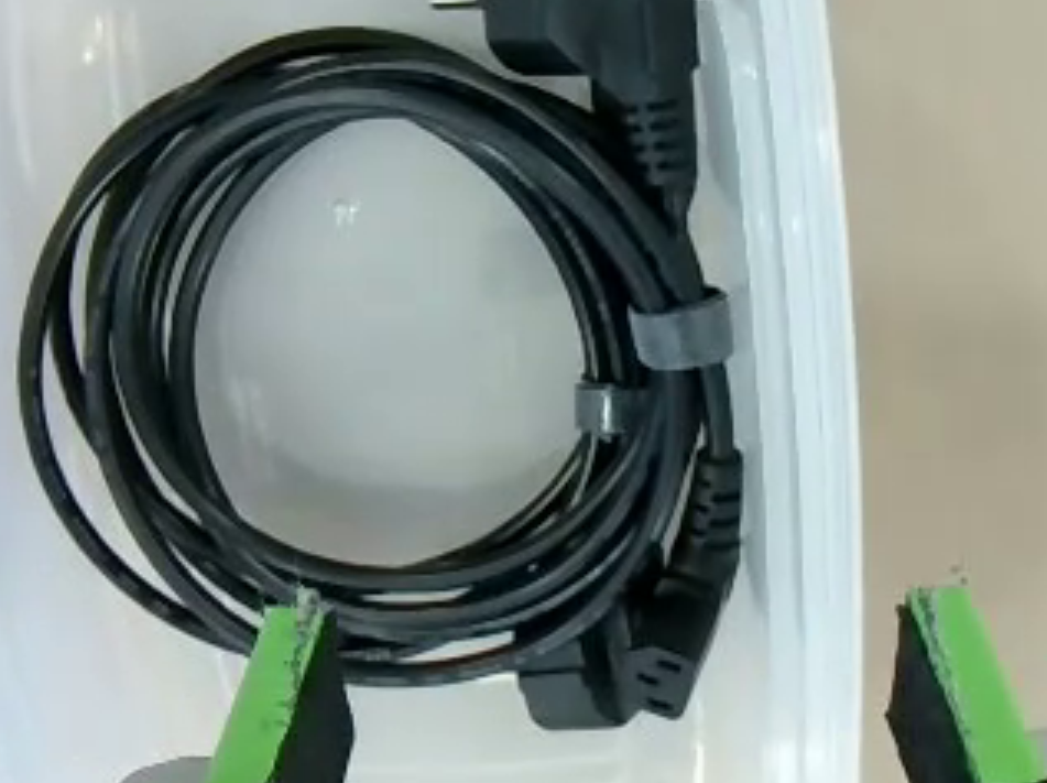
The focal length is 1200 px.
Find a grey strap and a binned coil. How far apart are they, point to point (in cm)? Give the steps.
Grey strap: at (675, 328), depth ≈ 24.8 cm
Binned coil: at (100, 322), depth ≈ 27.6 cm
Gap in the image plane ≈ 14.0 cm
Depth gap = 27.6 - 24.8 = 2.8 cm
Distance = √(gap in the image plane² + depth gap²) = √(14.0² + 2.8²) = 14.3 cm
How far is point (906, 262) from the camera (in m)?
0.305
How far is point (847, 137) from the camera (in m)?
0.297
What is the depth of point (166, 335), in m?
0.286
